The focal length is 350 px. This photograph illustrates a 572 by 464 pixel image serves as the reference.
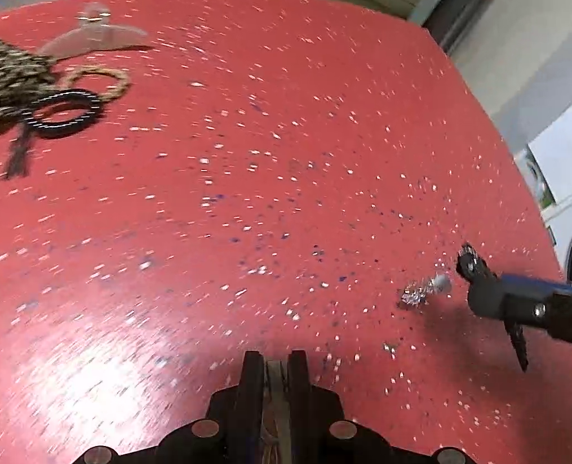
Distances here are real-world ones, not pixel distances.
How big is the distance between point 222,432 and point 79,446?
0.371 feet

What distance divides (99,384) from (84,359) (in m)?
0.015

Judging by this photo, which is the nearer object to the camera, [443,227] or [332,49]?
[443,227]

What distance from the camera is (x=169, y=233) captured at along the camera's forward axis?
0.621ft

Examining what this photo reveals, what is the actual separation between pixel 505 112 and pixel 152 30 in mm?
863

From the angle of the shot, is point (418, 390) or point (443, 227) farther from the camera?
point (443, 227)

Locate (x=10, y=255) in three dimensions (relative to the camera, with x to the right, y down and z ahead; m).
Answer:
(-0.158, 0.008, 0.155)

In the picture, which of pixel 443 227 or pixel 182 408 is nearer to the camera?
pixel 182 408

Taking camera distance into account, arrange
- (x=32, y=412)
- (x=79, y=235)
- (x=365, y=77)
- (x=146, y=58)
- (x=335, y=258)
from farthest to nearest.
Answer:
(x=365, y=77) > (x=146, y=58) > (x=335, y=258) > (x=79, y=235) > (x=32, y=412)

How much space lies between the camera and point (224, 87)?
25.7 cm

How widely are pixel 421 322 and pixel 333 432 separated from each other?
15.7 centimetres

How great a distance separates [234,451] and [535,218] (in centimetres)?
38.3

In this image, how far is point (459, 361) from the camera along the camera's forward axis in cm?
20.5

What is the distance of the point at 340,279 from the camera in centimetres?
20.7

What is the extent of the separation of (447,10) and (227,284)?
983 mm

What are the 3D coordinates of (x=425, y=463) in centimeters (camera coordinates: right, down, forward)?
(3.5, 5.5, 6.5)

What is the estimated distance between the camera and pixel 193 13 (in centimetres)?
30.5

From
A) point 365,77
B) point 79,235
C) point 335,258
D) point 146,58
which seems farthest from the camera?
point 365,77

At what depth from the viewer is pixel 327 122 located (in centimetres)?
26.9

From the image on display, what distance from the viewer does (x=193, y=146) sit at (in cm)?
22.2

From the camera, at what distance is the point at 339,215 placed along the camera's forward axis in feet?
0.750

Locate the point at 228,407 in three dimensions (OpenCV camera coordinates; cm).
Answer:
(-1.6, 5.0, 8.9)

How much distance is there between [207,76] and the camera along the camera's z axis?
259 mm
